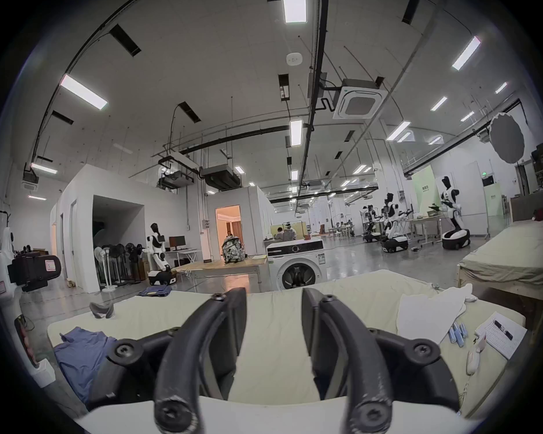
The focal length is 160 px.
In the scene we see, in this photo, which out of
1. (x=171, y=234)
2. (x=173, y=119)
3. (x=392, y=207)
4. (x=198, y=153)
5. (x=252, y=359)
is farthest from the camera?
(x=198, y=153)

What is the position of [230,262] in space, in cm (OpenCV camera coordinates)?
(-41.7, 47.2, 161.5)

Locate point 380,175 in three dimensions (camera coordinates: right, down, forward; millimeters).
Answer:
(4631, -1775, 5884)

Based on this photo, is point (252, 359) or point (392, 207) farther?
point (392, 207)

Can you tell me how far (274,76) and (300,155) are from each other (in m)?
5.504

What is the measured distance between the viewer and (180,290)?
119.30 inches

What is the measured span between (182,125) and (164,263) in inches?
196.15

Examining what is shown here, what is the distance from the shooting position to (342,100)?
253.9cm

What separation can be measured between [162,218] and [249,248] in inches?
144.20

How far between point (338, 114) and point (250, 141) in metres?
5.061

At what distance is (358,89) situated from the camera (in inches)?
86.11

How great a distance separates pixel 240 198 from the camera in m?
6.964

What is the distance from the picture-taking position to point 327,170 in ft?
30.998

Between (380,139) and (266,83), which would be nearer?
(266,83)

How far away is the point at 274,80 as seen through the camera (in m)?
3.848

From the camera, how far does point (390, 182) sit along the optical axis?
217.10 inches

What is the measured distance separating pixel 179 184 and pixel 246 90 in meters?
4.443

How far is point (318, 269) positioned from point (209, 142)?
4496 millimetres

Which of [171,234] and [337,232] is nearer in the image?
[171,234]

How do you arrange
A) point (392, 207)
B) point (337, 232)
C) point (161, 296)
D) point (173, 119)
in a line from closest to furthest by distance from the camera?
1. point (161, 296)
2. point (392, 207)
3. point (173, 119)
4. point (337, 232)

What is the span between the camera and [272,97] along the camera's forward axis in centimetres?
457.0

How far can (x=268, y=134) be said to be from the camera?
22.437 feet

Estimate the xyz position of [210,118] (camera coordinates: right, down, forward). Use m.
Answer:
(-2.256, -3.642, 5.135)
